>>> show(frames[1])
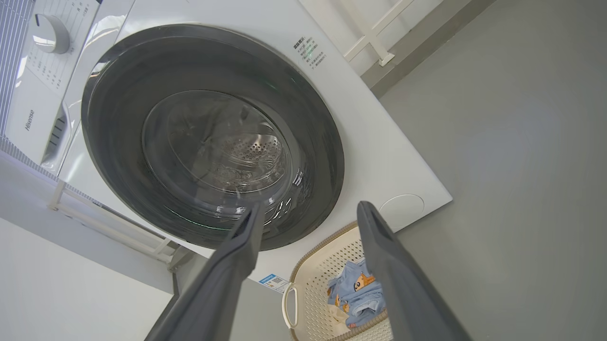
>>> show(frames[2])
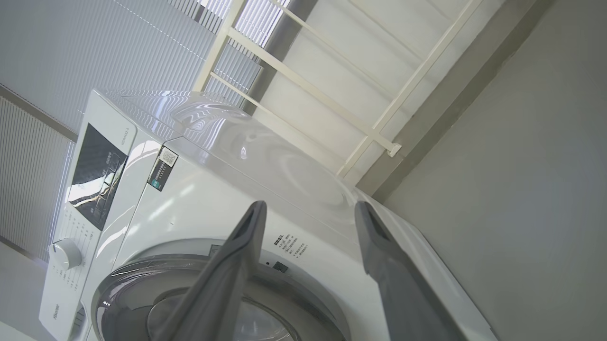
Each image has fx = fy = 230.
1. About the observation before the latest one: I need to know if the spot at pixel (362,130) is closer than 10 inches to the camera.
no
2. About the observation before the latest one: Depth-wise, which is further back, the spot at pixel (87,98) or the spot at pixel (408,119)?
the spot at pixel (408,119)
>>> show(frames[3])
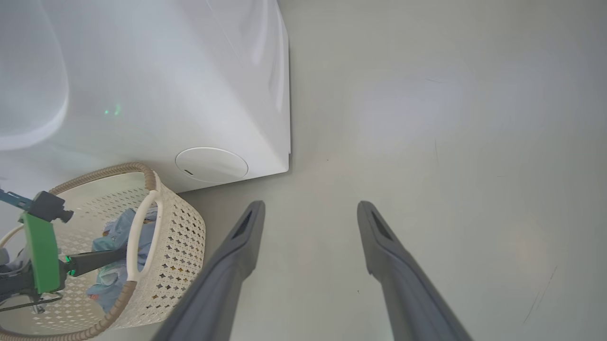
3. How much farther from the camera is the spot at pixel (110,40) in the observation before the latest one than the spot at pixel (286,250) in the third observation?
32.2 inches
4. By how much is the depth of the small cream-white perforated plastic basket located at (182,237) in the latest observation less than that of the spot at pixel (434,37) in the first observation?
25.7 inches
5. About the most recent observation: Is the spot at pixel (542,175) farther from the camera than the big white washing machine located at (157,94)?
yes
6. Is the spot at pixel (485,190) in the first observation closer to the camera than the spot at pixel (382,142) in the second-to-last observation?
yes
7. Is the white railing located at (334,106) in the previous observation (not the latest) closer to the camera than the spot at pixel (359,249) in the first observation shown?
no
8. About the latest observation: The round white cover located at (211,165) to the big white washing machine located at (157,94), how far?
approx. 5.5 inches
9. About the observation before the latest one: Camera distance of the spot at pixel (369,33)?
approx. 39.7 inches
